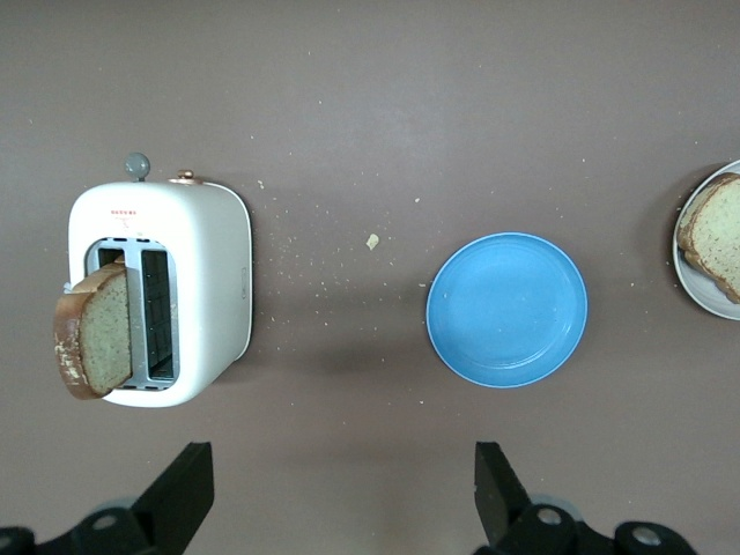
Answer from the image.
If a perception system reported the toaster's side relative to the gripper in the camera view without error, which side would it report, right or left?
Left

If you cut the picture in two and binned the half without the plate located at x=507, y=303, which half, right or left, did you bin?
Left

